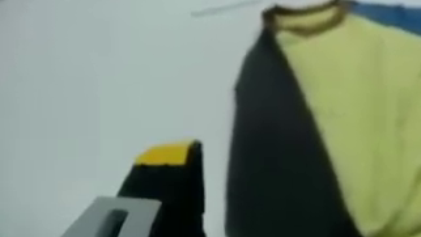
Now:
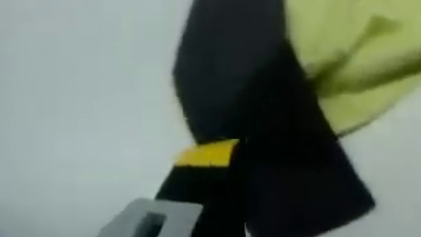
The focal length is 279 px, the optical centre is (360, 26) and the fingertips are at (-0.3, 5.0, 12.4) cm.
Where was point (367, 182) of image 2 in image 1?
out of view
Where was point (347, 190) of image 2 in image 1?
out of view
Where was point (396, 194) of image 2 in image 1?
out of view
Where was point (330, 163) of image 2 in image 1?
out of view
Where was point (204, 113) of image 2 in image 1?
out of view
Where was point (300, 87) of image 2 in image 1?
out of view
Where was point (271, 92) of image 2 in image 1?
out of view
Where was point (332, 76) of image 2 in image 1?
[387, 231]
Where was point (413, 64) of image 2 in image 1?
out of view
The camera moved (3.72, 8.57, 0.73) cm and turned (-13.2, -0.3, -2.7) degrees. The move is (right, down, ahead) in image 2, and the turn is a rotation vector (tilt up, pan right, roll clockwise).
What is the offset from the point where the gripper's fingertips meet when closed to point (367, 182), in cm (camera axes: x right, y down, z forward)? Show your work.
Match in image 1: out of view, so can't triangulate
Estimated depth ≈ 17.4 cm
Right of the camera ≈ 0.5 cm
Down from the camera ≈ 11.0 cm
Offset = (right, down, depth) - fingertips = (0.5, 11.0, 17.4) - (-0.3, 5.0, 12.4) = (0.8, 6.0, 5.0) cm
Between the fingers? no
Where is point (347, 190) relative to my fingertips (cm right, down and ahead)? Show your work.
Match in image 1: out of view, so can't triangulate
Estimated depth ≈ 16.8 cm
Right of the camera ≈ -0.9 cm
Down from the camera ≈ 11.3 cm
Offset = (right, down, depth) - fingertips = (-0.9, 11.3, 16.8) - (-0.3, 5.0, 12.4) = (-0.6, 6.3, 4.4) cm
Between the fingers? no
